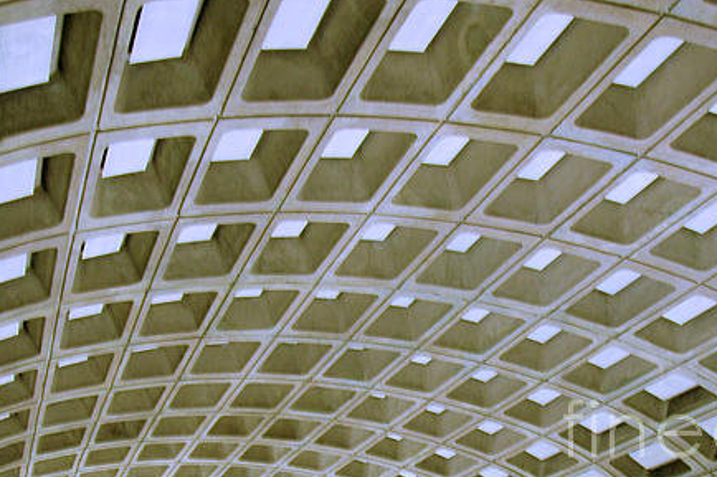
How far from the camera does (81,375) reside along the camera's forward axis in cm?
2761

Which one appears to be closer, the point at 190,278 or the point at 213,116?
the point at 213,116

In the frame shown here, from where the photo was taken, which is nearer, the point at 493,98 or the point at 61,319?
the point at 493,98

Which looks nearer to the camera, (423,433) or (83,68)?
(83,68)

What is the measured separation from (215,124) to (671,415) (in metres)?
20.9

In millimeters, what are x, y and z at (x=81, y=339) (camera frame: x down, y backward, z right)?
(2714, -24891, -7449)

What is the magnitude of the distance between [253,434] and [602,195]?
60.7 ft

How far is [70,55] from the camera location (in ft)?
48.1

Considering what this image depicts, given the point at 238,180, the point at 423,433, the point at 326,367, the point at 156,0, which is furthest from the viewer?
the point at 423,433

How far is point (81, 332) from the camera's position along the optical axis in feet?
81.6

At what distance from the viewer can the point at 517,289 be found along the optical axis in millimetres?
25252

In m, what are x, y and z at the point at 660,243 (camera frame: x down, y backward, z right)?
(0.12, -22.30, 7.34)

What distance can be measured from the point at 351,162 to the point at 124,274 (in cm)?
623

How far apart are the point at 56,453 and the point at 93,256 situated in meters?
13.3

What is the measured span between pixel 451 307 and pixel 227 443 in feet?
44.2

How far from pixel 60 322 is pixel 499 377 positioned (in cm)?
1491

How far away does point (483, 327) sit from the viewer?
92.1 ft

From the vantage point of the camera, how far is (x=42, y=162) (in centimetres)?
1800

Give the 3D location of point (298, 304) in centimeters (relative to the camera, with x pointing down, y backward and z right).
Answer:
(178, -2482, -162)

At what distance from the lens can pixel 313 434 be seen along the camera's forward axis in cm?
3456

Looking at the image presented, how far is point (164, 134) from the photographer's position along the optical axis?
16615 mm

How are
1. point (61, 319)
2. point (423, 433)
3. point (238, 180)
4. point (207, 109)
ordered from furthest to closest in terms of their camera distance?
point (423, 433) > point (61, 319) > point (238, 180) > point (207, 109)

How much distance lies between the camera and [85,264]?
72.0 ft
